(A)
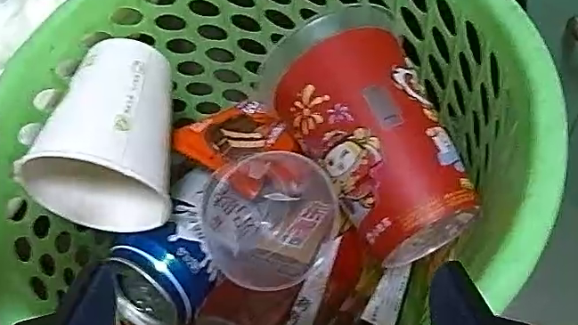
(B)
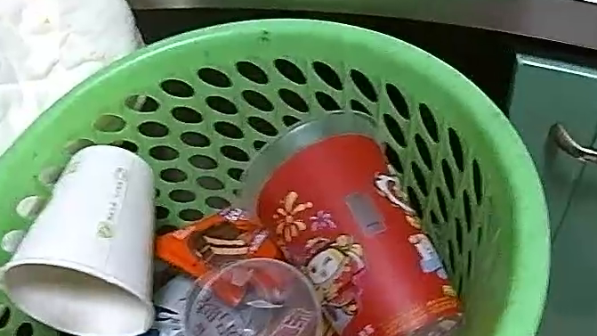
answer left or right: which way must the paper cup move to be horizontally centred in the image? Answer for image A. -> Right
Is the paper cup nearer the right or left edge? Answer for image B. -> Left
